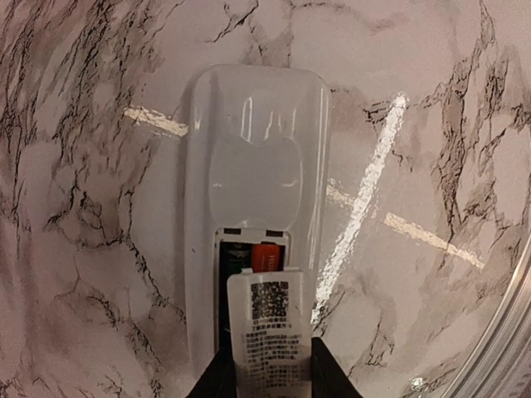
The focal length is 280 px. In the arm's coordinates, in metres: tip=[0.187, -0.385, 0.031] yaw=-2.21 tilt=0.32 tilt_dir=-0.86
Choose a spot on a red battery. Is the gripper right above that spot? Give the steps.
Red battery: at (266, 254)
Where the gripper would land: (273, 350)
Error right in the image ≈ -0.001 m
Error up in the image ≈ 0.037 m
Image right, in the arm's axes = (cos(yaw), sin(yaw)) = (cos(-2.21), sin(-2.21)) = (-0.597, -0.803)
Image up, in the arm's axes = (-sin(yaw), cos(yaw)) = (0.803, -0.597)
Move = error right × image right + error up × image up = -0.001 × (-0.597, -0.803) + 0.037 × (0.803, -0.597) = (0.030, -0.021) m
Target = tip + move = (0.187, -0.385) + (0.030, -0.021) = (0.217, -0.406) m
Distance to move = √(0.030² + (-0.021)²) = 0.037 m
Lined up (within 0.02 m)? 0.037 ≥ 0.02, so no
